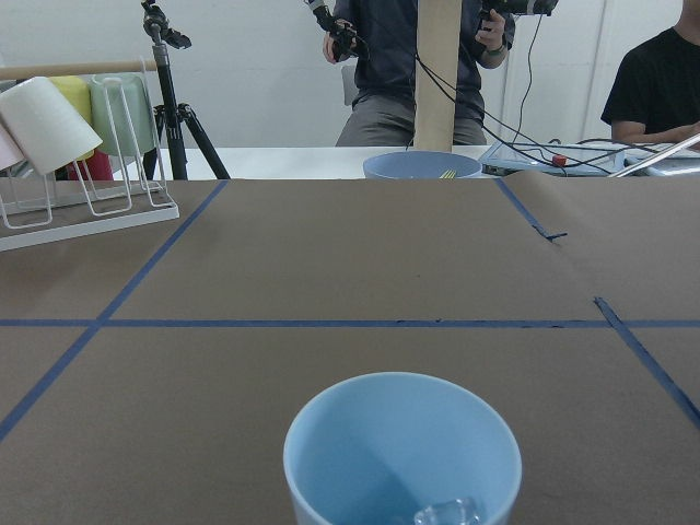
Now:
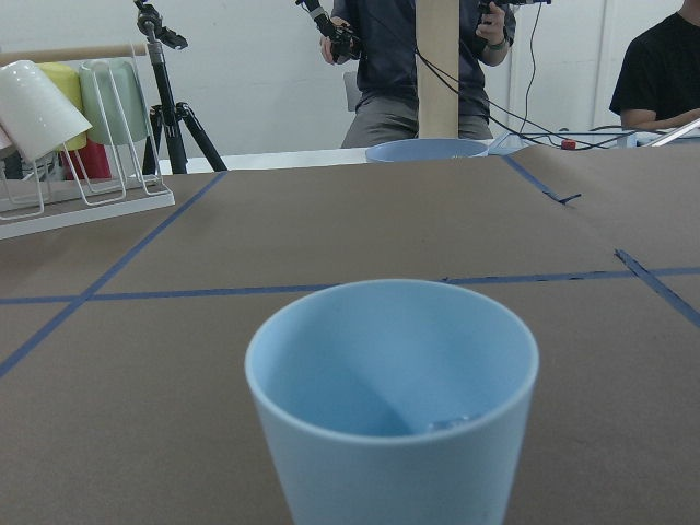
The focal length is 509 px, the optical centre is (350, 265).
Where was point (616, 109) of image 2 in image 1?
[607, 120]
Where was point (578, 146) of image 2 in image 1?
[568, 162]
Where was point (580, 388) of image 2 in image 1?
[554, 444]
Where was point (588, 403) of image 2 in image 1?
[560, 459]
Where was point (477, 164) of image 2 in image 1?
[471, 188]
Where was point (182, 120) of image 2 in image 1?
[183, 121]
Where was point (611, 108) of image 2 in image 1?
[603, 118]
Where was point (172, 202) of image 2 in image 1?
[176, 215]
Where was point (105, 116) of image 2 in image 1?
[115, 131]
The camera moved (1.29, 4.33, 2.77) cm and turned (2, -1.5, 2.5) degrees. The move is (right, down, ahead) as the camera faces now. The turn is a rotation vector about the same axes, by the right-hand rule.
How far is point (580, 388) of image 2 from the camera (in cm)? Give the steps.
In image 1: (554, 444)
Lens distortion: small
Corrected for the turn = (554, 444) rotated by (-2, 1.5, -2.5) degrees = (581, 457)
Shift in y = 457 − 388 = 69 px
Pixels from centre = 457 − 265 = 192 px
Depth = (focal length × move down − pixels from centre × move ahead) / shift = (509 × 4.33 − 192 × 2.77) / 69 = (2203.97 − 531.84) / 69 = 1672.13 / 69 = 24.2 cm
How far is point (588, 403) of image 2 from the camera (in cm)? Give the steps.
In image 1: (560, 459)
Lens distortion: small
Corrected for the turn = (560, 459) rotated by (-2, 1.5, -2.5) degrees = (588, 472)
Shift in y = 472 − 403 = 69 px
Pixels from centre = 472 − 265 = 207 px
Depth = (focal length × move down − pixels from centre × move ahead) / shift = (509 × 4.33 − 207 × 2.77) / 69 = (2203.97 − 573.39) / 69 = 1630.58 / 69 = 23.6 cm
